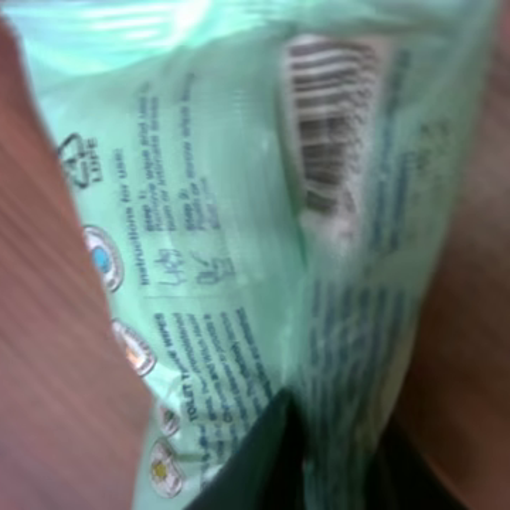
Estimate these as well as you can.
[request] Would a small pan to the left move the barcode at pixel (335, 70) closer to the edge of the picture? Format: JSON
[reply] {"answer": "yes"}
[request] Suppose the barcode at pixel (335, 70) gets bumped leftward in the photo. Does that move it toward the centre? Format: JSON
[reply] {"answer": "yes"}
